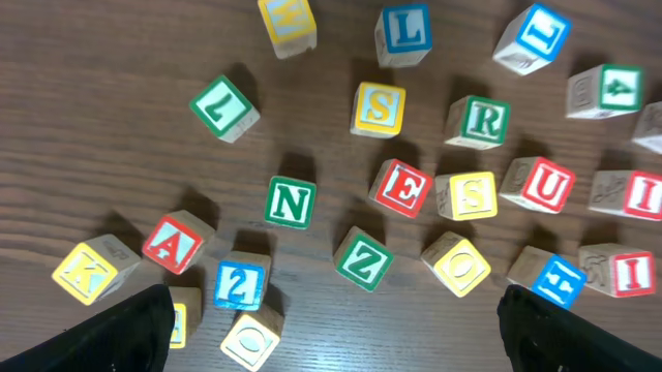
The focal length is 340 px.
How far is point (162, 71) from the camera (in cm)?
23.8
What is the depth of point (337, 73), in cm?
24.4
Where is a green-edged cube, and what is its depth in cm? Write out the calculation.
Pixel: (221, 106)
Opposite edges: (207, 125), (242, 95)
Size in pixels = √((242 - 207)² + (125 - 95)²) = 46 px
Physical size ≈ 2.9 cm
Depth = focal length · physical size / size in pixels = 340 · 2.9 / 46 = 21.4 cm
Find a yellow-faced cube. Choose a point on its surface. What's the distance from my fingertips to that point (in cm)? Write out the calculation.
Where the fingertips would meet: pixel (330, 305), depth ≈ 9.5 cm
Yellow-faced cube: pixel (378, 114), depth ≈ 21.7 cm
Ahead = object depth - fingertip depth = 21.7 - 9.5 = 12.2 cm
Right of the fingertips ≈ 3.0 cm
Down from the fingertips ≈ -8.0 cm
Total distance = √(ahead² + right² + down²) = √(12.2² + 3.0² + (-8.0)²) = 14.9 cm
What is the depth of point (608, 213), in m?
0.250
